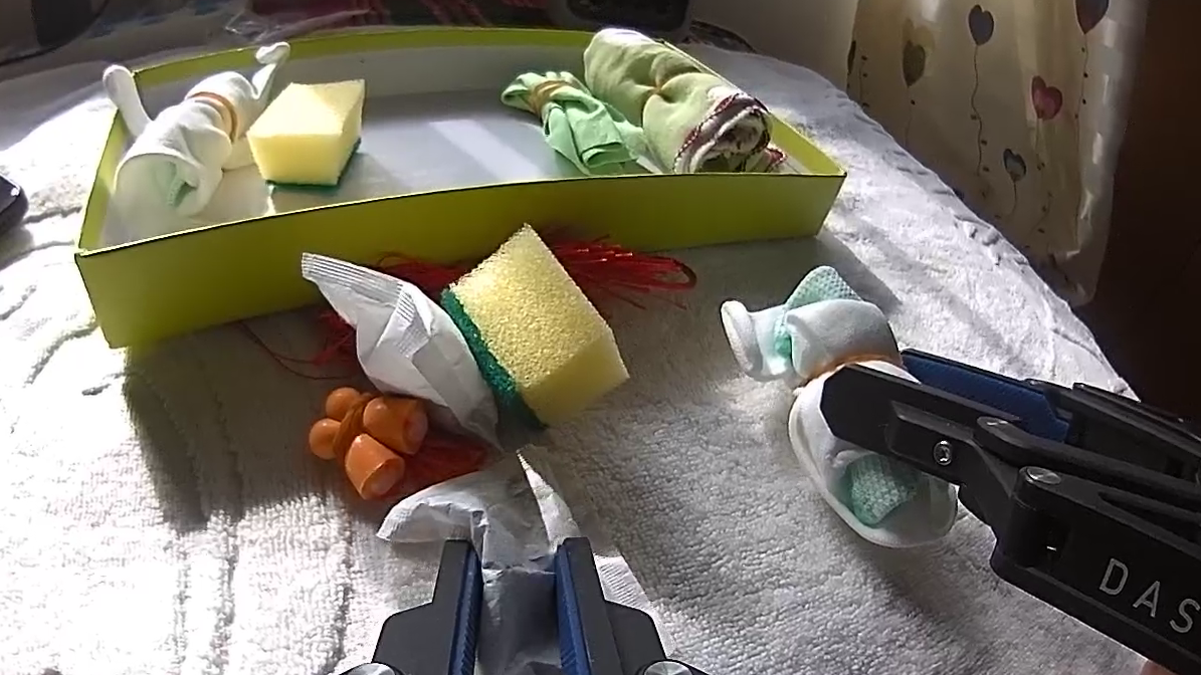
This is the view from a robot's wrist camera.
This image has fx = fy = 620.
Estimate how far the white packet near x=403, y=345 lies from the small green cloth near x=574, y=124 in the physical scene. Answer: It's about 16.1 centimeters.
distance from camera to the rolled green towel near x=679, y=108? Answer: 22.3 centimeters or so.
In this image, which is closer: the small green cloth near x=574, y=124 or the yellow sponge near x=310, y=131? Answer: The yellow sponge, it seems.
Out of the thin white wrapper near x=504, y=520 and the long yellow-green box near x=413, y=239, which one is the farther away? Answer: That's the long yellow-green box.
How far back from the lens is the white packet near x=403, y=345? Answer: Roughly 12.4 centimeters from the viewpoint.
